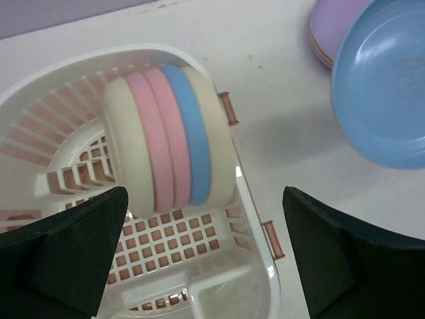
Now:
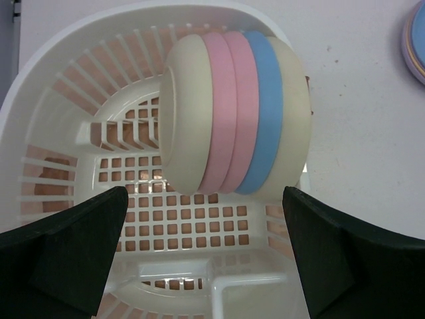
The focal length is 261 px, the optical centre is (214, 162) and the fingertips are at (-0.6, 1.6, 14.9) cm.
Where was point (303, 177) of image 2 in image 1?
[239, 181]
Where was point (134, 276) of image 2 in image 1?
[119, 306]
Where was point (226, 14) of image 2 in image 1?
[145, 54]
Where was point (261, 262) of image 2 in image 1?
[234, 261]
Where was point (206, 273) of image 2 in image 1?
[185, 283]
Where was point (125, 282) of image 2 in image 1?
[111, 313]
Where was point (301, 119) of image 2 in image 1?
[223, 133]
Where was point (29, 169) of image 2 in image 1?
out of view
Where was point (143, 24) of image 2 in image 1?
[73, 76]
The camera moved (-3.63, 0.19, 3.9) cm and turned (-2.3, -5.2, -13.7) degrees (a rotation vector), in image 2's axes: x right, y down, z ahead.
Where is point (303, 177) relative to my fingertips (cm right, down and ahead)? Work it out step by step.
In image 1: (239, 181)
Lens distortion: small
Without the rotation = (239, 181) rotated by (2.3, 5.2, 13.7) degrees = (259, 179)
Disparity in x = 259 - 303 = -44 px
Pixels from centre = 259 - 214 = 45 px
Depth = (focal length * move right - pixels from centre * move ahead) / disparity = (261 * (-3.63) - 45 * 3.9) / (-44) = (-947.43 - 175.5) / (-44) = -1122.93 / (-44) = 25.5 cm
Right of the camera = (x - centre x) * depth / focal length = (303 - 214) * 25.5 / 261 = 8.7 cm
Down from the camera = (y - centre y) * depth / focal length = (177 - 162) * 25.5 / 261 = 1.5 cm
From the fingertips = (right, down, depth) - fingertips = (8.7, 1.5, 25.5) - (-0.6, 1.6, 14.9) = (9.3, -0.1, 10.6) cm
Between the fingers? no
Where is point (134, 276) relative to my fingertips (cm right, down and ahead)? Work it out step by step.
In image 1: (119, 306)
Lens distortion: small
Without the rotation = (119, 306) rotated by (2.3, 5.2, 13.7) degrees = (118, 266)
Disparity in x = 118 - 134 = -16 px
Pixels from centre = 118 - 214 = -96 px
Depth = (focal length * move right - pixels from centre * move ahead) / disparity = (261 * (-3.63) - (-96) * 3.9) / (-16) = (-947.43 - (-374.4)) / (-16) = -573.03 / (-16) = 35.8 cm
Right of the camera: about -11.1 cm
Down from the camera: about 15.8 cm
From the fingertips = (right, down, depth) - fingertips = (-11.1, 15.8, 35.8) - (-0.6, 1.6, 14.9) = (-10.5, 14.2, 20.9) cm
Between the fingers? no
